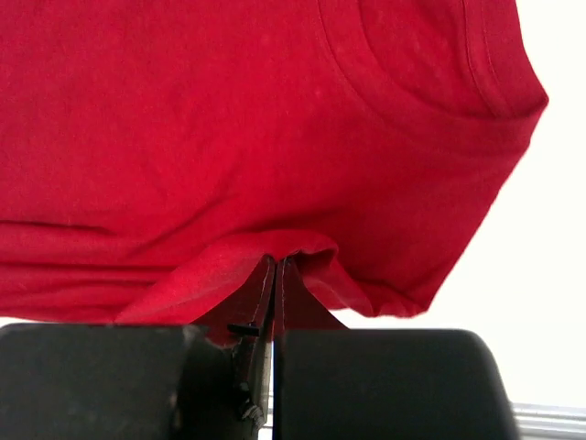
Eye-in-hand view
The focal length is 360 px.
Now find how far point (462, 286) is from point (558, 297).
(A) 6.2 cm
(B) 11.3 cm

(A) 6.2 cm

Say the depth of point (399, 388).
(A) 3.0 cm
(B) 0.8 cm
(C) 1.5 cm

(A) 3.0 cm

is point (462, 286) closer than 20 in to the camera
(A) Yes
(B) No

(A) Yes

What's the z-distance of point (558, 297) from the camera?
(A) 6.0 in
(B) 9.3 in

(B) 9.3 in

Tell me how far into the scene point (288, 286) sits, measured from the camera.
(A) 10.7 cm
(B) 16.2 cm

(A) 10.7 cm

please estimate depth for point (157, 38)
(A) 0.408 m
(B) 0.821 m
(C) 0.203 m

(C) 0.203 m

